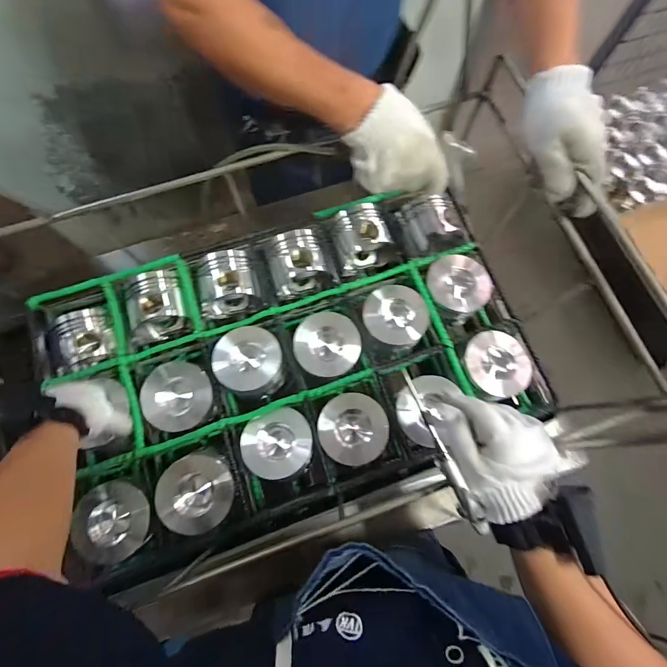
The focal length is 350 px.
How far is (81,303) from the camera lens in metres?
0.616

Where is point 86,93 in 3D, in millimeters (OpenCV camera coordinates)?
(-590, -574, 843)

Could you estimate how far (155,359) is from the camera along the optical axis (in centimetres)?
64.7

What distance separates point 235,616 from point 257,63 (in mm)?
732

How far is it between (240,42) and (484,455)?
20.16 inches

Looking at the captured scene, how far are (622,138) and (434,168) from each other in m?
1.342

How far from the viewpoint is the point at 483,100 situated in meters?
0.539

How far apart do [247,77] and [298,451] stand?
0.515 m

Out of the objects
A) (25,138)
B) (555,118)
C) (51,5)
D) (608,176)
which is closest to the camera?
(555,118)

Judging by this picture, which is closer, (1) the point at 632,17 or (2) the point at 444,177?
(2) the point at 444,177

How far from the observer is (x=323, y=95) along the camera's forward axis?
414mm

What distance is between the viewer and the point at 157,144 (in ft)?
3.300

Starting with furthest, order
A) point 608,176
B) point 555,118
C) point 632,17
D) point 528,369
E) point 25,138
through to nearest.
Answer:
point 608,176, point 632,17, point 25,138, point 528,369, point 555,118

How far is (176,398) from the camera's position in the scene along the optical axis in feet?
1.930

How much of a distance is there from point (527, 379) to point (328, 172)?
1.966ft

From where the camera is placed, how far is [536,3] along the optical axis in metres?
0.458

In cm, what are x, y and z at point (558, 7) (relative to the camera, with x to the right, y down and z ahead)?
(28.5, -41.3, 44.2)

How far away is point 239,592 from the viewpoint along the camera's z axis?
52.4cm

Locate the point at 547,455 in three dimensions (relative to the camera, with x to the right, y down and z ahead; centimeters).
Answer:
(21.4, 12.2, 34.9)

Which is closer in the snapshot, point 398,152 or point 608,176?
point 398,152

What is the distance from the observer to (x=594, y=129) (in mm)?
403

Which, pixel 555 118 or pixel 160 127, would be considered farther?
pixel 160 127

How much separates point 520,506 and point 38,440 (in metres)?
0.493
